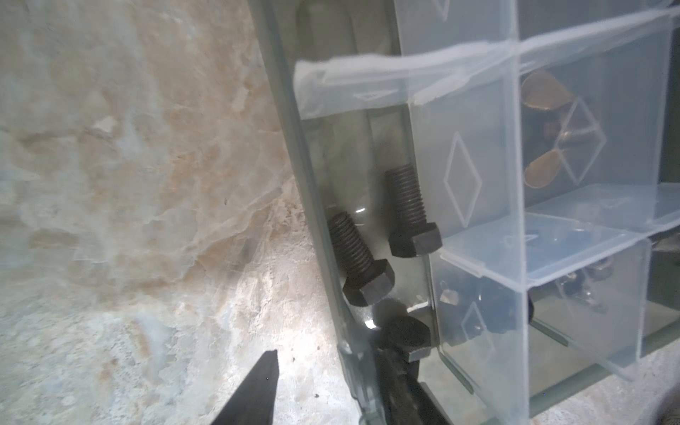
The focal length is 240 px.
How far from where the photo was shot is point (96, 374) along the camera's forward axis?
4.49 inches

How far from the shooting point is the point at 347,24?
107mm

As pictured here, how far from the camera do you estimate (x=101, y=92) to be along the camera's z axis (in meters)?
0.095

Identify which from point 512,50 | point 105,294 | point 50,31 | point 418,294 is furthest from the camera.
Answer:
point 418,294

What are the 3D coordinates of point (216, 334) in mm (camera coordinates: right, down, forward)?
(-58, 53, 123)

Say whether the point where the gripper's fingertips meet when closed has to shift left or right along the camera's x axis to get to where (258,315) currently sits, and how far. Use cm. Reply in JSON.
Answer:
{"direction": "left", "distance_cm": 3.6}

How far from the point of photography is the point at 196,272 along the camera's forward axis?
0.115m

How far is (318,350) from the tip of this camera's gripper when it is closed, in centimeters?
4.7

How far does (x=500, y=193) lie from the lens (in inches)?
3.19

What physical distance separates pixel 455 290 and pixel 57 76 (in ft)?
0.626

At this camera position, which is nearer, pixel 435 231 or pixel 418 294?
pixel 435 231

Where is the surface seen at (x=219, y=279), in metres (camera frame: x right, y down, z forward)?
(-0.054, 0.025, 0.118)

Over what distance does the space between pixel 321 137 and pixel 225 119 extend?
0.044 metres

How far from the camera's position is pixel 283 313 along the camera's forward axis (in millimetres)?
129

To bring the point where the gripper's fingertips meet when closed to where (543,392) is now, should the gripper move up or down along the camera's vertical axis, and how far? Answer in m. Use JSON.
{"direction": "down", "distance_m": 0.027}

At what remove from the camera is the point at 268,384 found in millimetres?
76

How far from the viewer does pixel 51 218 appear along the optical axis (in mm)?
99

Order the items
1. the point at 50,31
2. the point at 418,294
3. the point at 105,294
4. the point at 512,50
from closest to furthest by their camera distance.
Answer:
the point at 512,50 < the point at 50,31 < the point at 105,294 < the point at 418,294

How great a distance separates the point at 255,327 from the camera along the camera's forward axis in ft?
0.417

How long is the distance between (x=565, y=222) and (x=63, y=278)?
0.760ft

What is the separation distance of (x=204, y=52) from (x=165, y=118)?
0.031 meters

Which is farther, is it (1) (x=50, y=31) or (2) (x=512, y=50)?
(1) (x=50, y=31)

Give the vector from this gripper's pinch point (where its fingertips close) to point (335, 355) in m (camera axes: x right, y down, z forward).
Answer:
(0.005, 0.021, 0.047)

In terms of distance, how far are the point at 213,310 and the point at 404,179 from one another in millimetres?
112

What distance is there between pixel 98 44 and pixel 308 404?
0.191 metres

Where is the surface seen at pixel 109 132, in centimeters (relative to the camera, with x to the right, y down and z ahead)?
(-9.0, -3.6, 9.8)

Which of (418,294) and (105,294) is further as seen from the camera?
(418,294)
